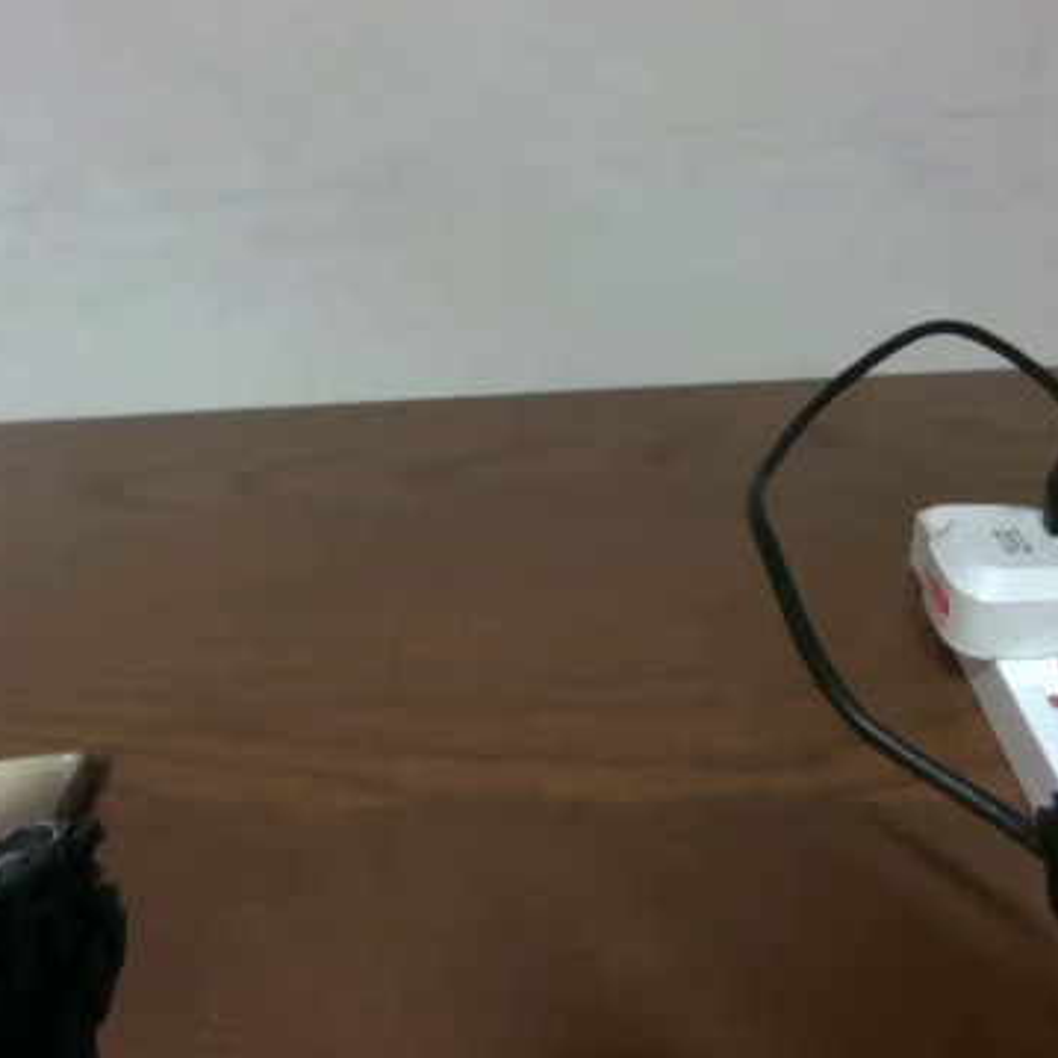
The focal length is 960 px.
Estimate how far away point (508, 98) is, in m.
0.532
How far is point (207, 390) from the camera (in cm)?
63.7
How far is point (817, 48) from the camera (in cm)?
51.0
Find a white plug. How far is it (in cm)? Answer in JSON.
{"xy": [1035, 593], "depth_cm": 31.3}
